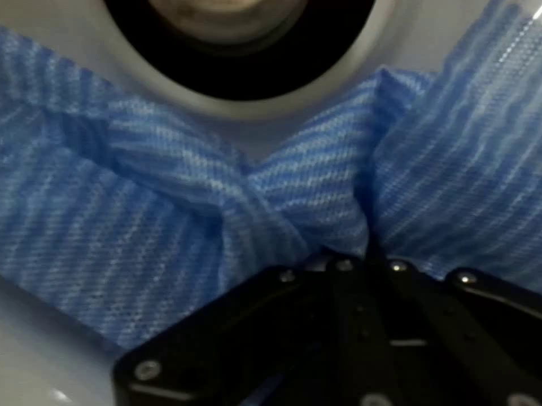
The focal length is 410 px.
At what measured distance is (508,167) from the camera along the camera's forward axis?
135 mm

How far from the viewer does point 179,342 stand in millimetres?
93

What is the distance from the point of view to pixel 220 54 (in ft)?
0.504

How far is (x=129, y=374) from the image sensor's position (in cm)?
8.3

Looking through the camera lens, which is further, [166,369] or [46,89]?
[46,89]

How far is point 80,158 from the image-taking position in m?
0.152

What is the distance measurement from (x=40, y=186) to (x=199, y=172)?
0.200ft

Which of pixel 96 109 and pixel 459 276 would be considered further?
pixel 96 109

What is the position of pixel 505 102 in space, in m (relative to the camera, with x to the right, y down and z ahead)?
(0.076, -0.033, 0.135)

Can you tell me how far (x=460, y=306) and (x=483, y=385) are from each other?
3.0 cm

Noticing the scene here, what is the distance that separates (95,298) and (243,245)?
58 mm

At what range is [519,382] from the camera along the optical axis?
0.074 meters

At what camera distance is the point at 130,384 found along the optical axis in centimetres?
8.0

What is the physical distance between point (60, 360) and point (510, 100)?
209 mm

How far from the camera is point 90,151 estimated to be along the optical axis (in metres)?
0.154

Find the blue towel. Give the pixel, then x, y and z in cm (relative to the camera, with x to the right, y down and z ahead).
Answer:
[273,214], at (0.1, 0.4, 13.8)

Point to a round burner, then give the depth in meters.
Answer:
[230,28], 0.143 meters

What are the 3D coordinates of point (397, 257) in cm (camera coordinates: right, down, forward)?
(4.5, 1.9, 14.7)

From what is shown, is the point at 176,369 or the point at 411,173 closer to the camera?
the point at 176,369
